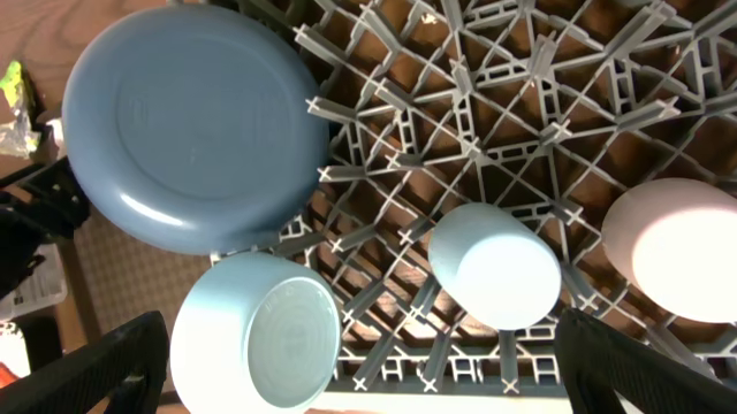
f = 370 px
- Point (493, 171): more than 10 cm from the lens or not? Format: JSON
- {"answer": true}
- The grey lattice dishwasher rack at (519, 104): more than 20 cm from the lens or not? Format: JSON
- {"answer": true}
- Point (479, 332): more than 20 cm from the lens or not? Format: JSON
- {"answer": true}
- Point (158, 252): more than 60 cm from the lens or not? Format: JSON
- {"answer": false}
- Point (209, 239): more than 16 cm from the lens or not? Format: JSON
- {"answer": true}
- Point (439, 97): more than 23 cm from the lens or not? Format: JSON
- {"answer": true}
